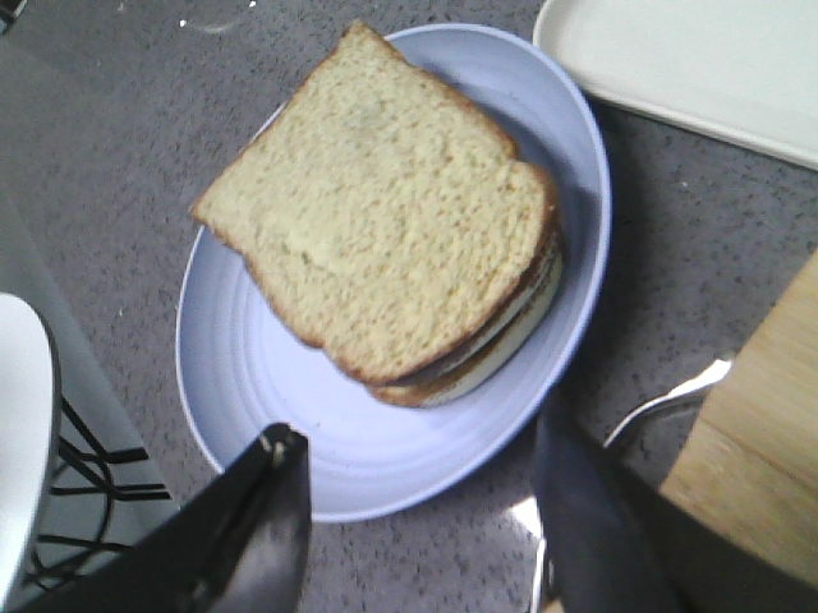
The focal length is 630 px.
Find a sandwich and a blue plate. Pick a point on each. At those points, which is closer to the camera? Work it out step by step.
Sandwich: pixel (385, 211), depth ≈ 22.9 cm
Blue plate: pixel (343, 441), depth ≈ 27.1 cm
Compare the depths: 22.9 < 27.1
Closer to the camera: sandwich
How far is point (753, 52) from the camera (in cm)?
22.6
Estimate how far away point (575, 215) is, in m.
0.24
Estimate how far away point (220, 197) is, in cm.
27.1
